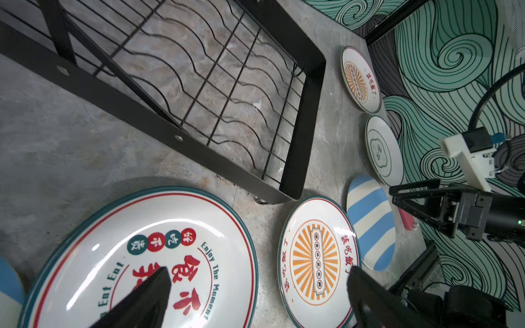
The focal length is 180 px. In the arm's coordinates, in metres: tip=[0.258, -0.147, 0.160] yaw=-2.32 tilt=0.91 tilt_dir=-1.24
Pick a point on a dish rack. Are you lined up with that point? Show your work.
Dish rack: at (206, 72)
Where the gripper would land, going straight down: (190, 250)
Error right in the picture ≈ -0.003 m
Error up in the picture ≈ 0.224 m
Picture right, in the arm's axes = (cos(yaw), sin(yaw)) = (cos(-2.32), sin(-2.32)) = (-0.681, -0.732)
Picture up, in the arm's axes = (-sin(yaw), cos(yaw)) = (0.732, -0.681)
Move = error right * picture right + error up * picture up = -0.003 * (-0.681, -0.732) + 0.224 * (0.732, -0.681) = (0.166, -0.150) m
Target = tip + move = (0.258, -0.147) + (0.166, -0.150) = (0.424, -0.297) m
Length of the move = sqrt(0.166^2 + (-0.150)^2) = 0.224 m
Lined up (within 0.02 m)? 0.224 >= 0.02, so no
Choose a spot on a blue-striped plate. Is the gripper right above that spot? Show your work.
Blue-striped plate: at (369, 210)
Where the gripper would land, going straight down: (190, 250)
Error right in the picture ≈ 0.404 m
Error up in the picture ≈ 0.060 m
Picture right, in the arm's axes = (cos(yaw), sin(yaw)) = (cos(-2.32), sin(-2.32)) = (-0.681, -0.732)
Picture up, in the arm's axes = (-sin(yaw), cos(yaw)) = (0.732, -0.681)
Move = error right * picture right + error up * picture up = 0.404 * (-0.681, -0.732) + 0.060 * (0.732, -0.681) = (-0.231, -0.337) m
Target = tip + move = (0.258, -0.147) + (-0.231, -0.337) = (0.027, -0.484) m
Length of the move = sqrt((-0.231)^2 + (-0.337)^2) = 0.409 m
Lined up (within 0.02 m)? 0.409 >= 0.02, so no
